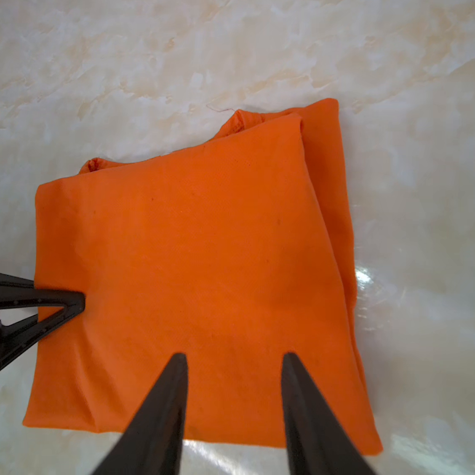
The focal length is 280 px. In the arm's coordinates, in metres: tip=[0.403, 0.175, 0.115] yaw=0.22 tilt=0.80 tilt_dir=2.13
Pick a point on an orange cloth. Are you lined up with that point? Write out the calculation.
Orange cloth: at (190, 254)
Where the gripper would land if lowered vertically: (283, 342)
Gap right in the picture ~ -0.064 m
Gap up in the picture ~ 0.053 m
Picture right, in the arm's axes = (cos(yaw), sin(yaw)) = (cos(0.22), sin(0.22)) = (0.976, 0.218)
Picture up, in the arm's axes = (-sin(yaw), cos(yaw)) = (-0.218, 0.976)
Move = gap right * picture right + gap up * picture up = -0.064 * (0.976, 0.218) + 0.053 * (-0.218, 0.976) = (-0.074, 0.038) m
Goal = tip + move = (0.403, 0.175) + (-0.074, 0.038) = (0.329, 0.213) m
Distance to move = sqrt((-0.074)**2 + 0.038**2) = 0.083 m
Lined up (within 0.02 m)? 0.083 >= 0.02, so no
